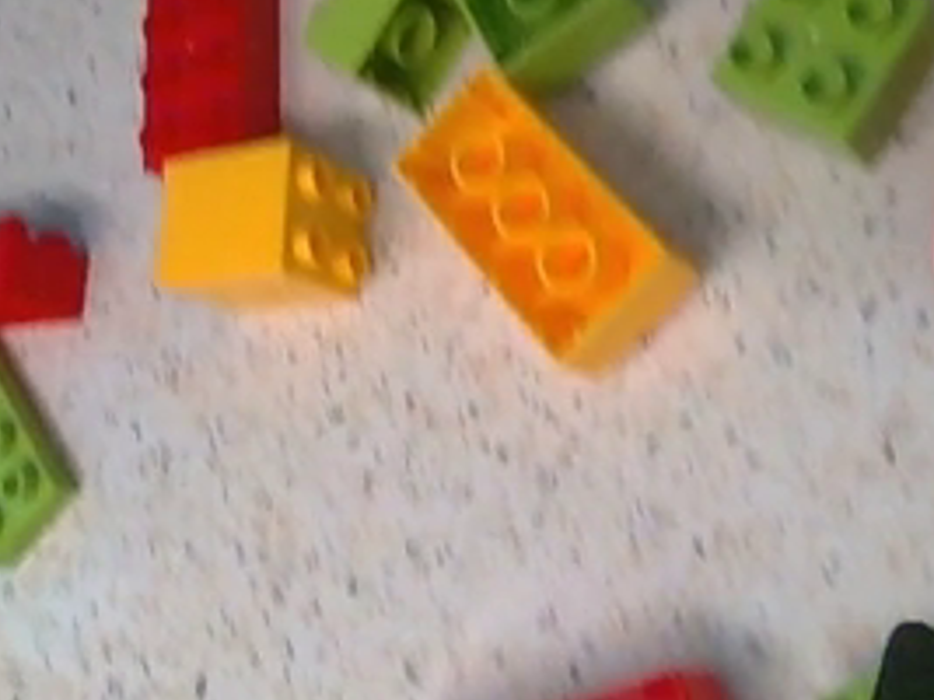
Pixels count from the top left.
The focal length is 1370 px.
[request] Suppose wrapping paper unrolled sideways across the frame reached the light green lego at pixel <8, 474> first and the yellow block at pixel <264, 225> second. Which edge, right or left, did it start at?
[reply] left
[request] Of the two ends of the x-interval covering the yellow block at pixel <264, 225> and the light green lego at pixel <8, 474>, which, right or left, is set by the light green lego at pixel <8, 474>?
[reply] left
